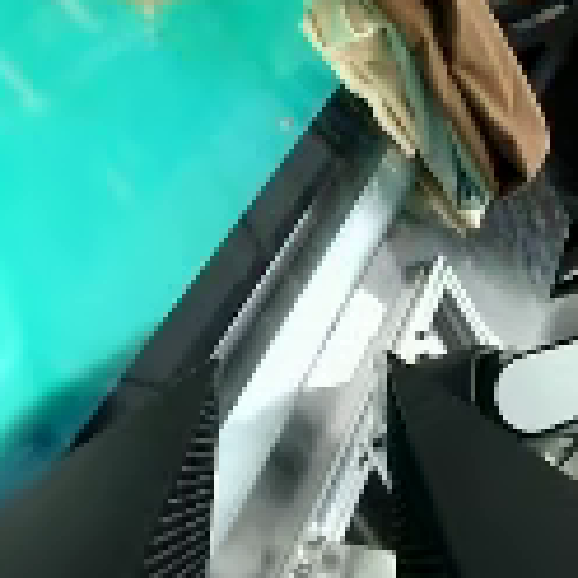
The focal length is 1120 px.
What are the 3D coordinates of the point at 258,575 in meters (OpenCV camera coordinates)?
(-0.019, 0.177, 0.701)

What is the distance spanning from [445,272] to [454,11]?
225mm

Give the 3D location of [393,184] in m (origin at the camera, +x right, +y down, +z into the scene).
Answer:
(0.092, -0.092, 0.978)

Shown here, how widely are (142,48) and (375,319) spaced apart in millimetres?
292

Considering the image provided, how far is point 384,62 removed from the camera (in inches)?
37.70

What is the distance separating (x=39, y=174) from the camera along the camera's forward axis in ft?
2.153

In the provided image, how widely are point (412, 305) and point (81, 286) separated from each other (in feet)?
1.146

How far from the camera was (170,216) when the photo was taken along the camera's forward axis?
0.743m

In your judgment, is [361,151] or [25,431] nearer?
[25,431]

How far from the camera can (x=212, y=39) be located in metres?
0.831

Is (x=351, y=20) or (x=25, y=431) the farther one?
(x=351, y=20)

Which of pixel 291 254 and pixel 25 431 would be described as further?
pixel 291 254

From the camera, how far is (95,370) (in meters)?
0.654

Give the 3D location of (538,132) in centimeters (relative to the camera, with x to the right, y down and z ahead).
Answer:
(23.3, -14.6, 104.1)

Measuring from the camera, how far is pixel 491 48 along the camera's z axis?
99.4 cm

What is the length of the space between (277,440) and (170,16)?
0.310m

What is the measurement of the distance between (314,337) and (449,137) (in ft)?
0.926

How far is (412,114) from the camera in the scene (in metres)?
0.988

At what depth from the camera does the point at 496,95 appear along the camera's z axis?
0.996 m

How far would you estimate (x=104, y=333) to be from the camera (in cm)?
66.7

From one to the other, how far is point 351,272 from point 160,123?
0.207 m
